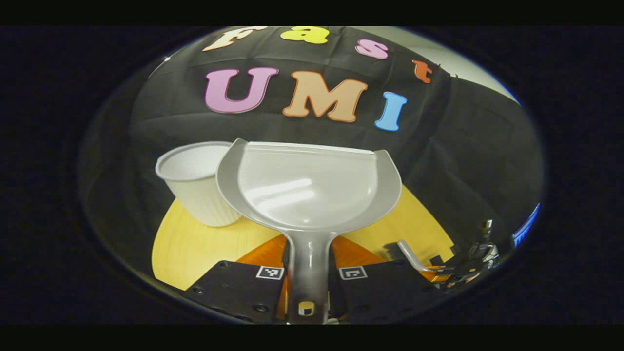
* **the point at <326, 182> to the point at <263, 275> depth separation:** 107 mm
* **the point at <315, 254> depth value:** 96 mm
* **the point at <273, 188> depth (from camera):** 163 mm
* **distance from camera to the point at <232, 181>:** 153 mm
